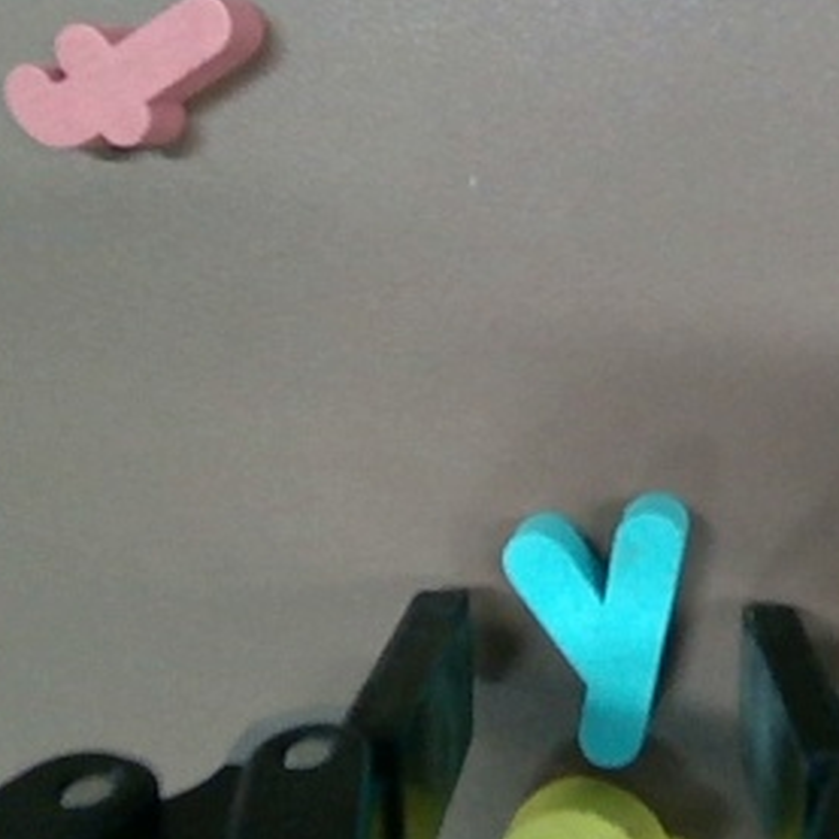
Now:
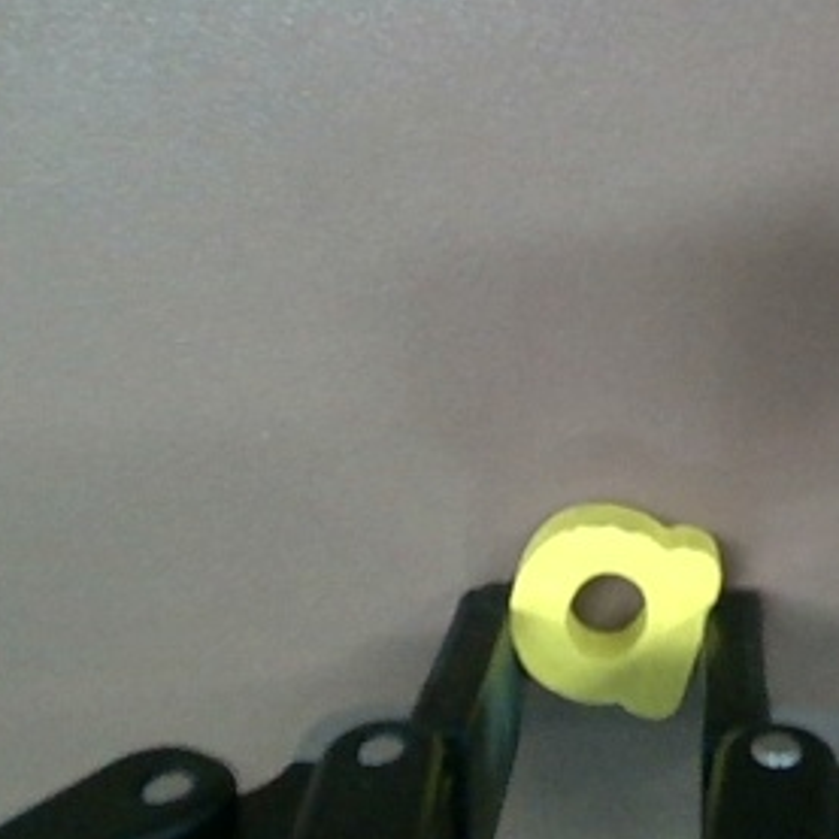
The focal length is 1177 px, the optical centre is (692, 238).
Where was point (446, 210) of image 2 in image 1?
[606, 458]
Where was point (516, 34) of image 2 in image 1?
[727, 328]
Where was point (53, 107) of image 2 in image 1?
[282, 235]
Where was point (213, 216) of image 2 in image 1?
[392, 384]
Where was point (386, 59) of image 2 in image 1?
[599, 305]
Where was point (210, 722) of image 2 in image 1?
hidden
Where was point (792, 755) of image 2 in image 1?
on the gripper
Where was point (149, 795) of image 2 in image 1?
on the gripper
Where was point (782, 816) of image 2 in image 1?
on the gripper
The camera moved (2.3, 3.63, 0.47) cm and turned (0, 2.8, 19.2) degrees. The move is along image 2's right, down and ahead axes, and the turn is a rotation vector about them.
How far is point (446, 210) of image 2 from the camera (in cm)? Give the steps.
Same point in image 1: (606, 458)
Lens distortion: small
Corrected for the turn = (606, 458) rotated by (0, -2.8, -19.2) degrees = (627, 484)
Parallax in y = 484 − 210 = 274 px
Pixels from centre = 484 − 238 = 246 px
Depth = (focal length × move down − pixels from centre × move ahead) / parallax = (1177 × 3.63 − 246 × 0.47) / 274 = (4272.51 − 115.62) / 274 = 4156.89 / 274 = 15.2 cm
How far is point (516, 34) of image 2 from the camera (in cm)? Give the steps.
Same point in image 1: (727, 328)
Lens distortion: small
Corrected for the turn = (727, 328) rotated by (0, -2.8, -19.2) degrees = (698, 321)
Parallax in y = 321 − 34 = 287 px
Pixels from centre = 321 − 238 = 83 px
Depth = (focal length × move down − pixels from centre × move ahead) / parallax = (1177 × 3.63 − 83 × 0.47) / 287 = (4272.51 − 39.01) / 287 = 4233.5 / 287 = 14.8 cm
